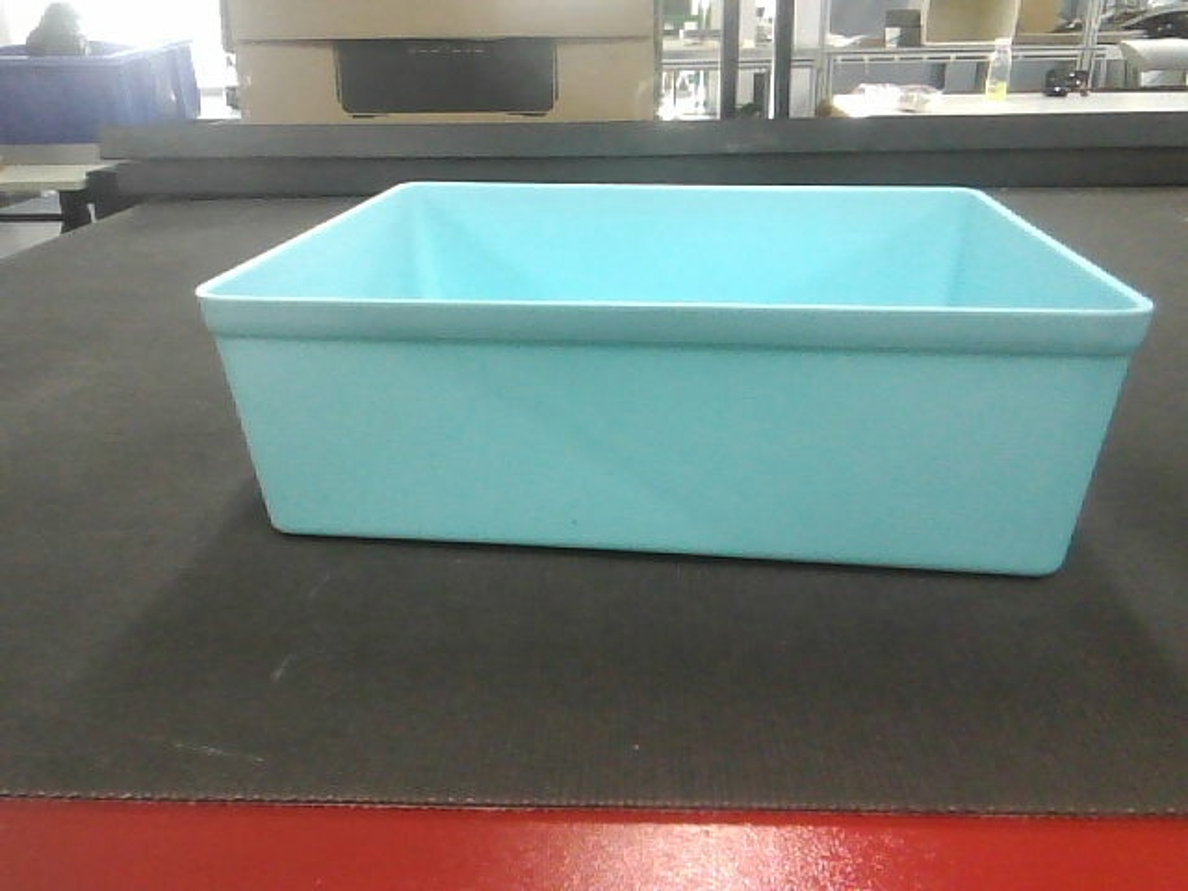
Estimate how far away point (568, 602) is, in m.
0.326
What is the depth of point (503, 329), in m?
0.308
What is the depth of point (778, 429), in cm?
31.4
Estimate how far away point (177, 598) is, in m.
0.330
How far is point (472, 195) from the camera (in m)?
0.529
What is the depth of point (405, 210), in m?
0.528
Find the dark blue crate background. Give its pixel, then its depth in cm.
(43, 97), 174.4 cm
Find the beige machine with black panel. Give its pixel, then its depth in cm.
(294, 60), 104.9 cm
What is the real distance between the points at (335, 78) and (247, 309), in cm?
84.7
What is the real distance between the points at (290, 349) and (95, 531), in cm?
12.7
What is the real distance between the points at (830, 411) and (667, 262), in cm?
23.9
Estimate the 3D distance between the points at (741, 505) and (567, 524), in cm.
6.5
